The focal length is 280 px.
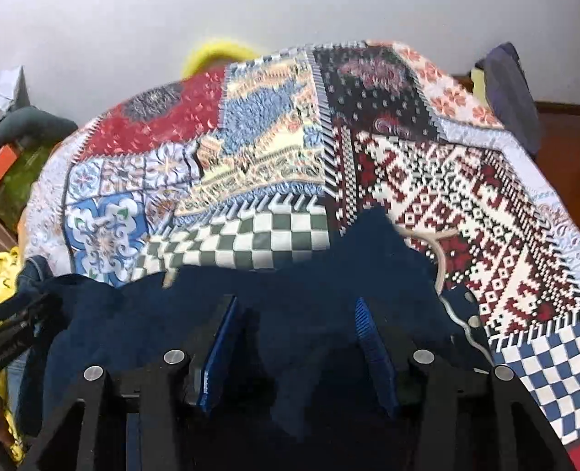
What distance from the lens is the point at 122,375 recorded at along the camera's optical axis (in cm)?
6.8

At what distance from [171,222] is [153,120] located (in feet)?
0.670

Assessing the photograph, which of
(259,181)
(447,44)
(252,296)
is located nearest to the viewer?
(252,296)

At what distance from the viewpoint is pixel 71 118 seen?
102.4cm

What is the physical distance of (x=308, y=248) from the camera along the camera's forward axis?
207mm

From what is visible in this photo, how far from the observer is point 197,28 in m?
0.810

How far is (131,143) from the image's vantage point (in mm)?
348

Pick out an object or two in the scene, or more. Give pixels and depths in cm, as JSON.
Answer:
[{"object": "garment", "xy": [259, 292], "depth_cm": 15.7}, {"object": "pale drawcord", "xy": [439, 256], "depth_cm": 21.4}]

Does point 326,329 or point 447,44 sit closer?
point 326,329

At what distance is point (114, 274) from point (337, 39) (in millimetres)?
1054

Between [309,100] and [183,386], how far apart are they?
273 mm

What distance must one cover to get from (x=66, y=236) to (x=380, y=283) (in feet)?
1.276

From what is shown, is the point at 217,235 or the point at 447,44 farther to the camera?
the point at 447,44

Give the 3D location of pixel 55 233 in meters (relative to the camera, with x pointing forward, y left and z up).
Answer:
(0.294, 0.331, 0.001)

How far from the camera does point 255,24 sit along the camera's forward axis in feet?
2.701

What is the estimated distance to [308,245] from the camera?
0.208m

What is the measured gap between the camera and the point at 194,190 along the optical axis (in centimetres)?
28.5

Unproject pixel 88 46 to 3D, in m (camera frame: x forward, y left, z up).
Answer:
(0.764, 0.870, 0.805)
